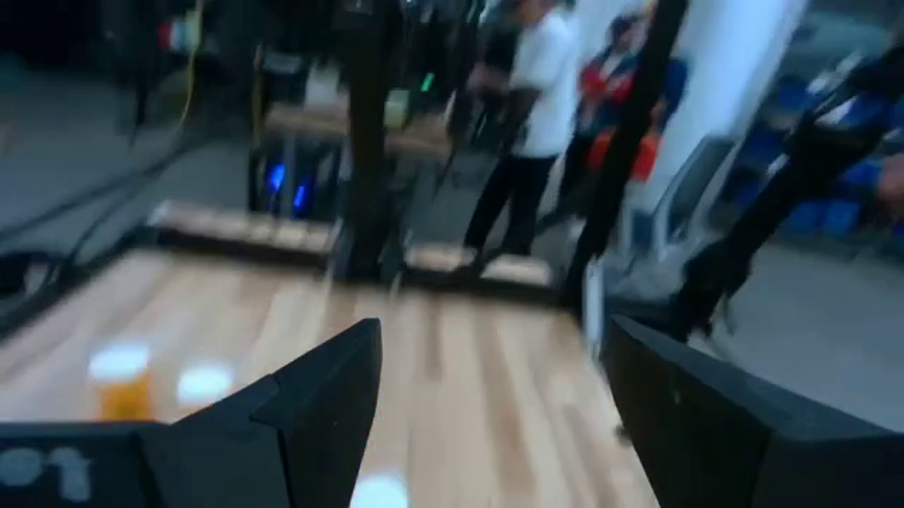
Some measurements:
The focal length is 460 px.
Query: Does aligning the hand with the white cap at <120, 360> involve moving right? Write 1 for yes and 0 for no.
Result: 0
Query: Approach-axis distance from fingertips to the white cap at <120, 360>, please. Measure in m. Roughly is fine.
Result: 0.25m.
